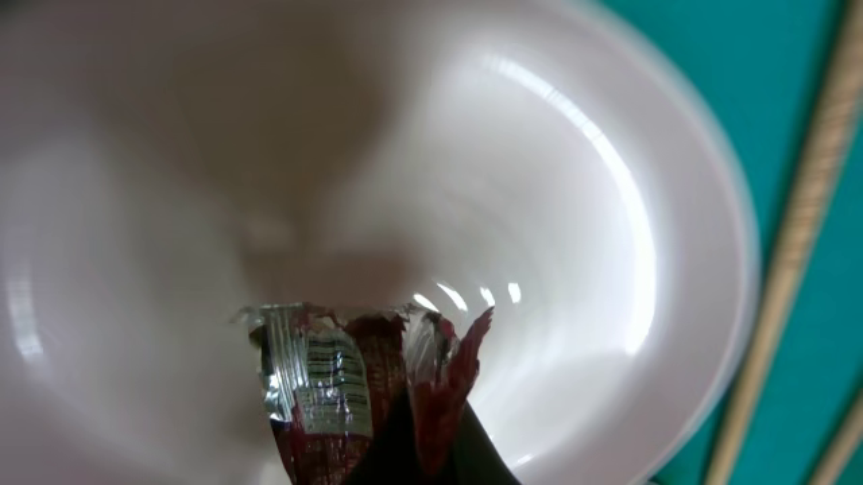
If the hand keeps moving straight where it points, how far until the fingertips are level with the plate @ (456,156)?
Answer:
approx. 21 mm
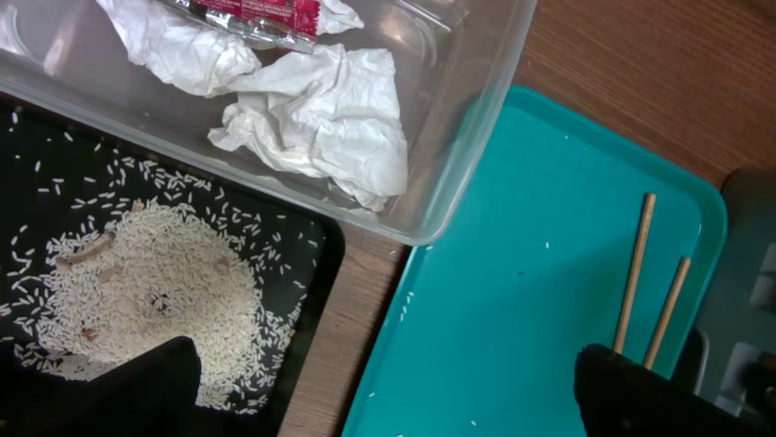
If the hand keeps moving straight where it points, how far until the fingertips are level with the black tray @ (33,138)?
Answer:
approx. 188 mm
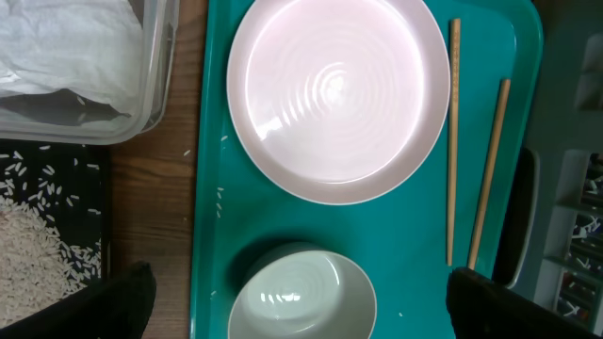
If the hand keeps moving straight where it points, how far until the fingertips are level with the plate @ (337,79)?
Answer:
approx. 193 mm
